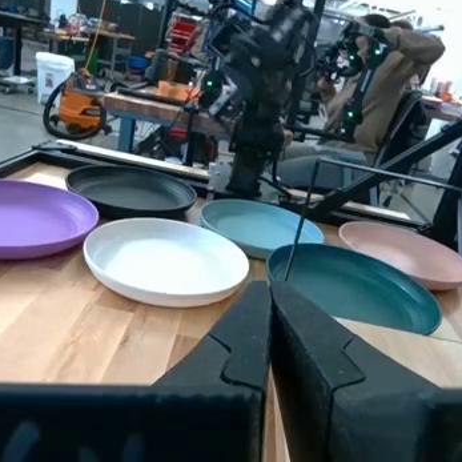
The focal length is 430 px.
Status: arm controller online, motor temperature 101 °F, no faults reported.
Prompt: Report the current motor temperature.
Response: The motor temperature is 101 °F.

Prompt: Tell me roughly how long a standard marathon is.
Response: A standard marathon is about 42.2 kilometres long.

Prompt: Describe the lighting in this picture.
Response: Bright indoor lighting

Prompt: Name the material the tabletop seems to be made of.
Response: Light-coloured wood

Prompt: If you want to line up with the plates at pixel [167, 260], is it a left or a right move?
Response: Left.

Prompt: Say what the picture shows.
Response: Several round plates in different colours sit on a wooden table in front of a black gripper, with robotic equipment and a seated person in a workshop behind.

